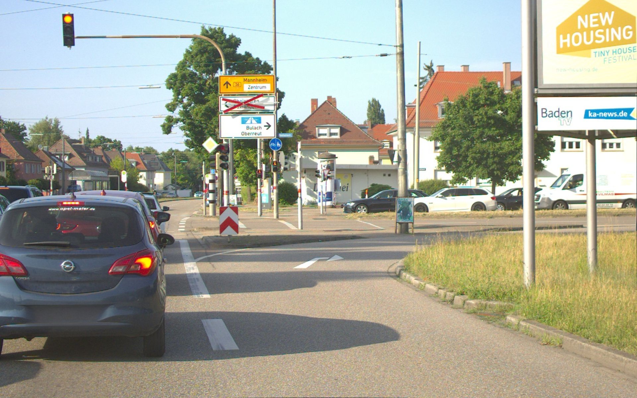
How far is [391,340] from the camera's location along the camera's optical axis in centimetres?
1196

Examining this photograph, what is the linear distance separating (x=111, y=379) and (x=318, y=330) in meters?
3.89

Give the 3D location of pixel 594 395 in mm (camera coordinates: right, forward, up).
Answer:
(2148, 8776, -1536)

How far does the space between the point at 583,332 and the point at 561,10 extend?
565 centimetres

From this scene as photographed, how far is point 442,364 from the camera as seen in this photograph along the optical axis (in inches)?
408

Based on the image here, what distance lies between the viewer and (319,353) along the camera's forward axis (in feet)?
35.7

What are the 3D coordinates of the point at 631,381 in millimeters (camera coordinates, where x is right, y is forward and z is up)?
(2675, 9659, -1571)

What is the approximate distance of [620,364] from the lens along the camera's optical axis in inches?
400

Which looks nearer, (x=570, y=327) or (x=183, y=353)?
(x=183, y=353)

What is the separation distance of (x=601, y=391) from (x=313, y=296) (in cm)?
780

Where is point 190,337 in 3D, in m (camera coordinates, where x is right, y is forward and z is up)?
(-1.34, 12.06, -1.50)

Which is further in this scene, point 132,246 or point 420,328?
point 420,328

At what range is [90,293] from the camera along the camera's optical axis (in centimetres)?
981

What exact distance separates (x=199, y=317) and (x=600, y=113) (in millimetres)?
6246

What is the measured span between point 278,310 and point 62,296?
205 inches

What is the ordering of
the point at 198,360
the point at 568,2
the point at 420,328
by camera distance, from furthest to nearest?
1. the point at 568,2
2. the point at 420,328
3. the point at 198,360

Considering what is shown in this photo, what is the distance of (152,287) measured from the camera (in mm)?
9921

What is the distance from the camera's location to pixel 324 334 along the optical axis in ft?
40.3

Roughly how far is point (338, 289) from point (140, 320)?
26.7ft

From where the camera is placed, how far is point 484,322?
13.7 meters

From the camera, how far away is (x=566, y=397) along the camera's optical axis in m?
8.62

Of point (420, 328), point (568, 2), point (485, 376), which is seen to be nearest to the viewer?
point (485, 376)

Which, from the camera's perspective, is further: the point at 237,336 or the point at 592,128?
the point at 592,128
